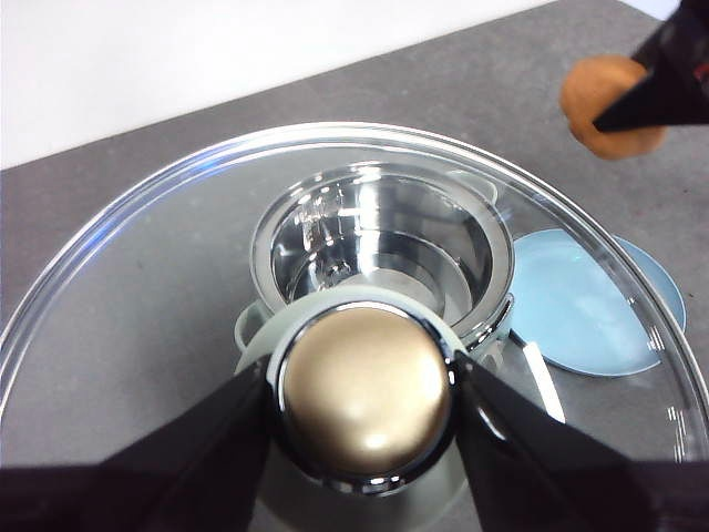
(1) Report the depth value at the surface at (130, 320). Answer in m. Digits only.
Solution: 0.568
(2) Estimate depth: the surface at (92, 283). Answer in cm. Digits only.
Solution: 60.3
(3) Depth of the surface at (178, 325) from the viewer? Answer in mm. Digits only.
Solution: 563
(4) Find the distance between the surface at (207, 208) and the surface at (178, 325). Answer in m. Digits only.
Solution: 0.183
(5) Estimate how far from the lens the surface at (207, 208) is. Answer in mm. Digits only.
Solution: 677
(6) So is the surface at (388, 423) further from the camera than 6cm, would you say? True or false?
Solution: True
